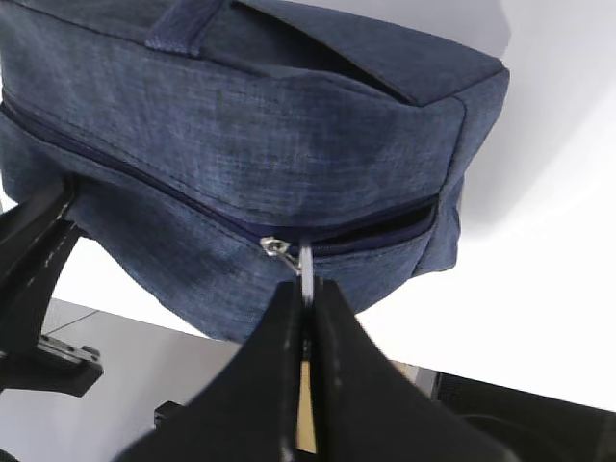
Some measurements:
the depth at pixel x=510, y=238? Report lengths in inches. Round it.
12 in

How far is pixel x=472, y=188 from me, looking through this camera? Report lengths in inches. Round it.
12 in

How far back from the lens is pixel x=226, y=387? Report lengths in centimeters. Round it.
7 cm

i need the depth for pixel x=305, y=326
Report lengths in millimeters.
106 mm

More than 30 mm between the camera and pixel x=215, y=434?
yes

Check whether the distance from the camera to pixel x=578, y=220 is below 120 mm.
no

